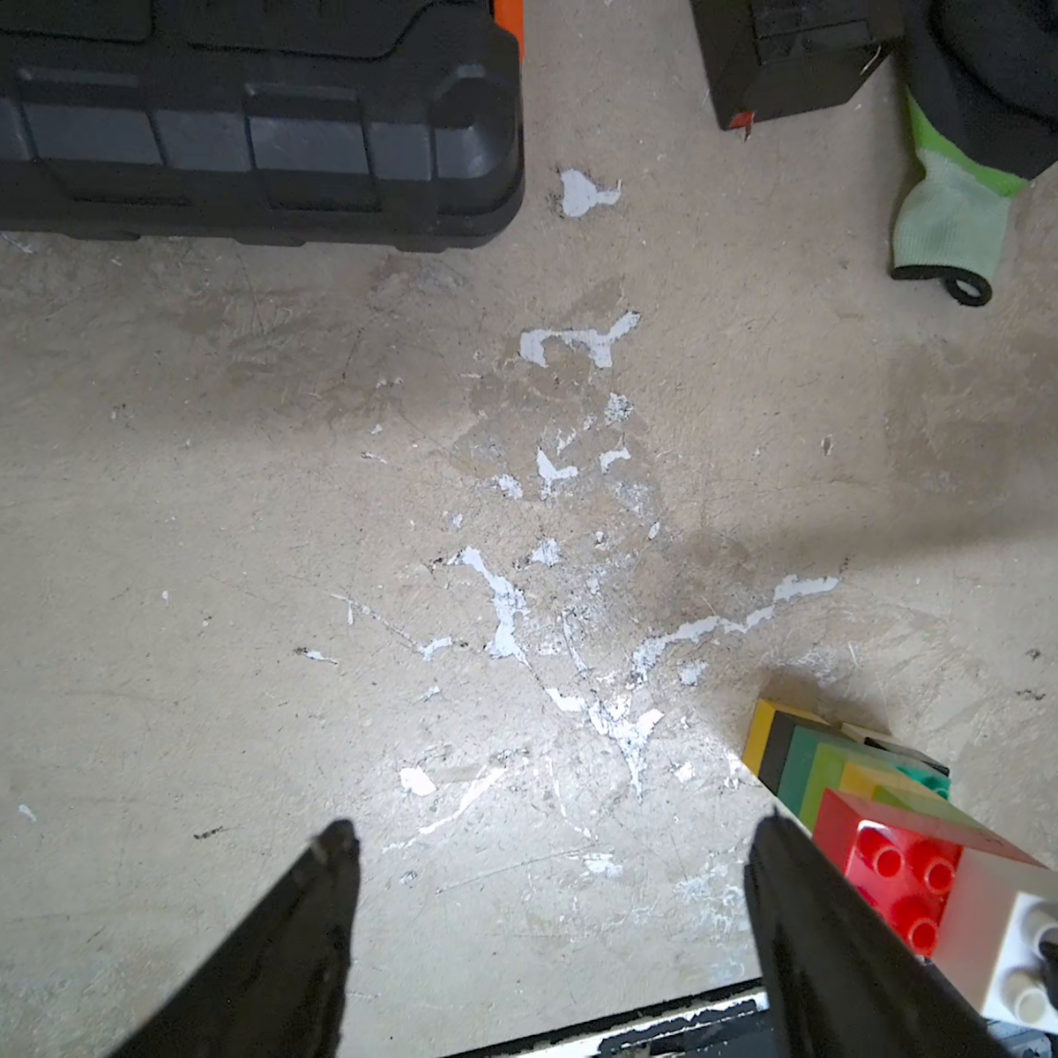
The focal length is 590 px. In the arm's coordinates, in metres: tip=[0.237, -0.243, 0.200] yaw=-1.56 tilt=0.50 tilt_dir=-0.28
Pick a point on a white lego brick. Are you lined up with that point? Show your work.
White lego brick: pixel (1012, 905)
Going straight down, the gripper lands at: (508, 636)
Offset right in the image ≈ 0.119 m
Offset up in the image ≈ -0.041 m
Image right, in the arm's axes = (cos(yaw), sin(yaw)) = (cos(-1.56), sin(-1.56)) = (0.011, -1.000)
Image up, in the arm's axes = (-sin(yaw), cos(yaw)) = (1.000, 0.011)
Move = offset right × image right + offset up × image up = 0.119 × (0.011, -1.000) + (-0.041) × (1.000, 0.011) = (-0.040, -0.119) m
Target = tip + move = (0.237, -0.243) + (-0.040, -0.119) = (0.197, -0.362) m
Distance to move = √((-0.040)² + (-0.119)²) = 0.126 m
Lined up (within 0.02 m)? 0.126 ≥ 0.02, so no
